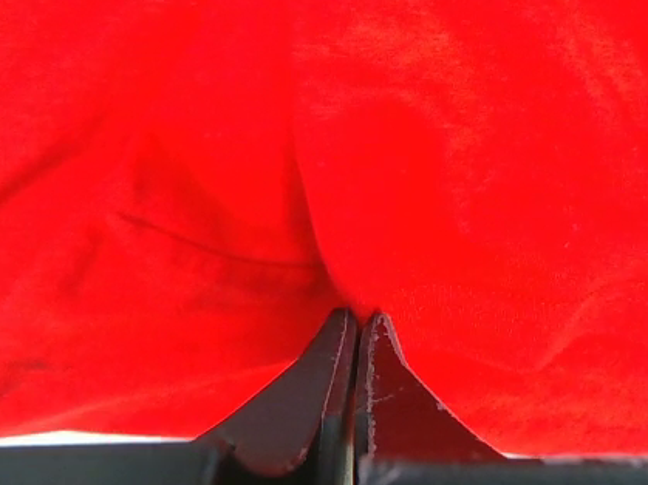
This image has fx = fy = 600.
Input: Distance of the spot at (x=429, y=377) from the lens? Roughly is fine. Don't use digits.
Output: Seventeen centimetres
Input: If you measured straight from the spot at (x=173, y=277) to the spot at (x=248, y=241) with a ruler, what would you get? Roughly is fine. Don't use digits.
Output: Two centimetres
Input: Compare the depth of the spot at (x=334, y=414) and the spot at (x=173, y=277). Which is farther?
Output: The spot at (x=173, y=277)
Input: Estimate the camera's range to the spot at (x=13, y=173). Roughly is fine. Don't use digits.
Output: Fourteen centimetres
